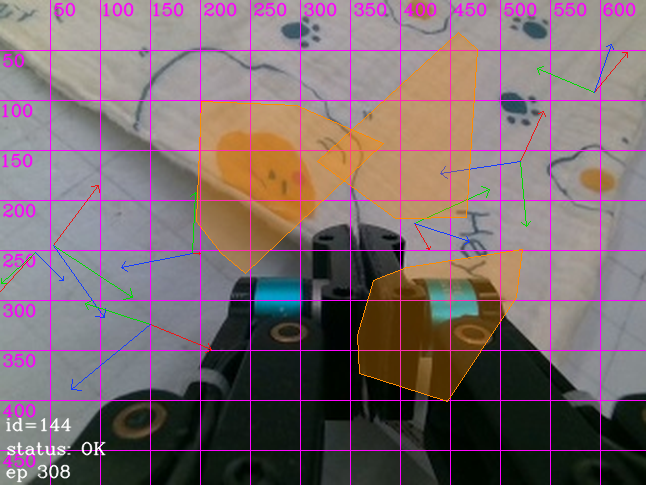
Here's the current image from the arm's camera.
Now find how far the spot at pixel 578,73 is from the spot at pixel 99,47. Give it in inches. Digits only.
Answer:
7.0
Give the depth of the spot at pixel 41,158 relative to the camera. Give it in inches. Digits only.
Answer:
4.7
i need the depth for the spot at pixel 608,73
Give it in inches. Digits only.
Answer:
7.0
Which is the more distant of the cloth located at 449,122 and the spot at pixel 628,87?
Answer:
spot at pixel 628,87
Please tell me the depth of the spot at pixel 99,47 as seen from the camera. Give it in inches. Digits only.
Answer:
5.6
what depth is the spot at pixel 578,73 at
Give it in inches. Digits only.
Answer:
6.9
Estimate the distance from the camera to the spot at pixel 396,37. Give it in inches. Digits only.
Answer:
6.6
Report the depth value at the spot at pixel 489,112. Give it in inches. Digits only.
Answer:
6.2
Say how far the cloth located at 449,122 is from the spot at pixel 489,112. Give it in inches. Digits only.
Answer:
0.7
